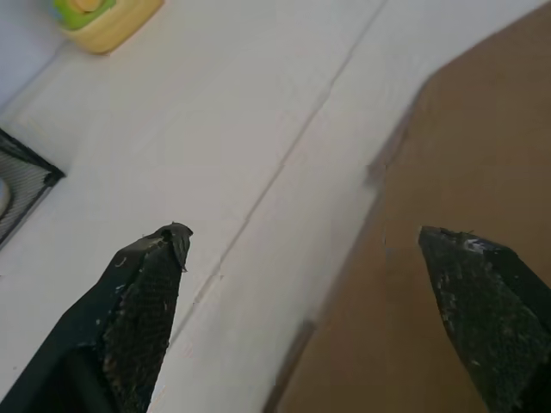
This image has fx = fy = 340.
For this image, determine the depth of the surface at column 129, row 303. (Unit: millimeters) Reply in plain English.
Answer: The z-distance from the camera to the surface at column 129, row 303 is 65 millimetres.
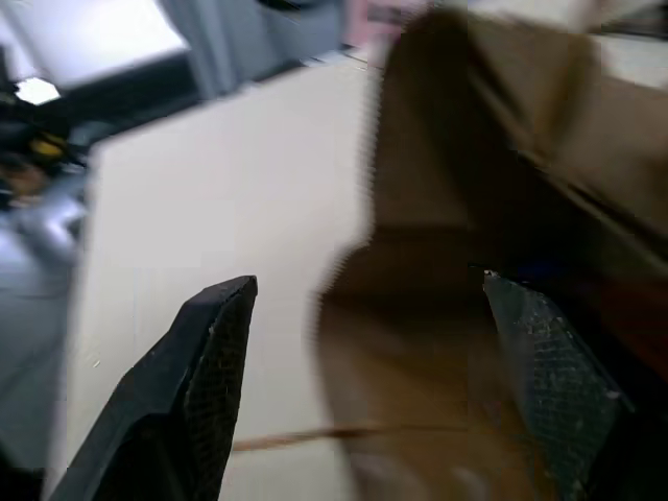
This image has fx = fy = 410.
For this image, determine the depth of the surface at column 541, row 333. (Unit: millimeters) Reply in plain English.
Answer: The z-distance from the camera to the surface at column 541, row 333 is 74 millimetres.
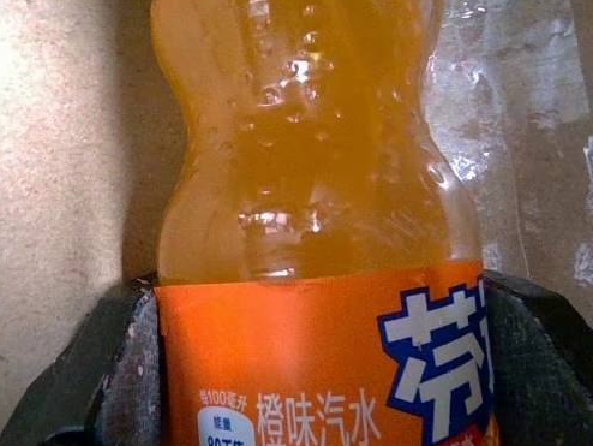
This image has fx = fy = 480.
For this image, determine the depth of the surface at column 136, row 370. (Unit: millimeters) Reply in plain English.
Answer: The z-distance from the camera to the surface at column 136, row 370 is 72 millimetres.
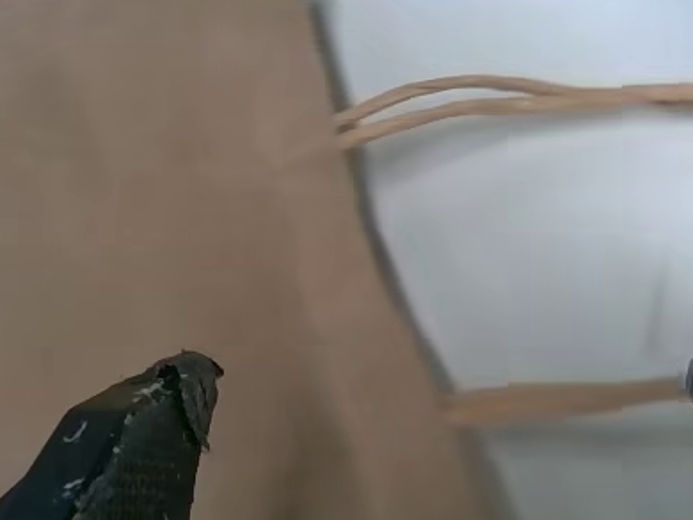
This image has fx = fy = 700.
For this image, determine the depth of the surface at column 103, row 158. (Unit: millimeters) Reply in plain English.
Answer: The z-distance from the camera to the surface at column 103, row 158 is 147 millimetres.
